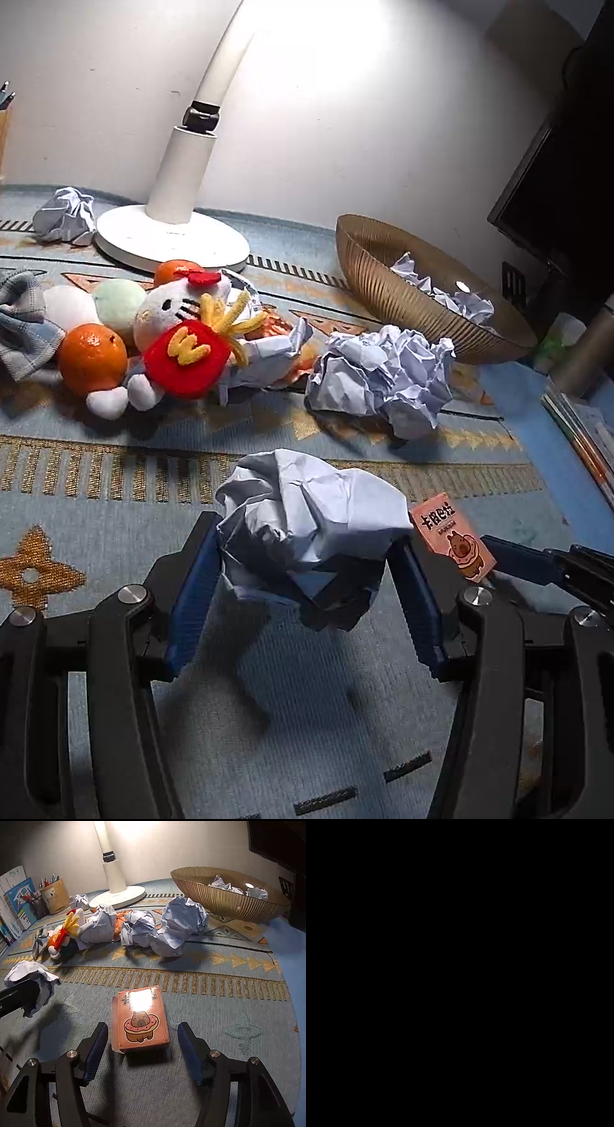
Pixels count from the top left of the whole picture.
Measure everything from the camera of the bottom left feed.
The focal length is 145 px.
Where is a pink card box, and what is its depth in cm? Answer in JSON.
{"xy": [141, 1020], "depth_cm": 11.4}
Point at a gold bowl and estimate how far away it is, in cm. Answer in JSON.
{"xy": [222, 894], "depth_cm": 14.8}
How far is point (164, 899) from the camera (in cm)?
29.7
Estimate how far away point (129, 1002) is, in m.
0.125
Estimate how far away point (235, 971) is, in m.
0.151
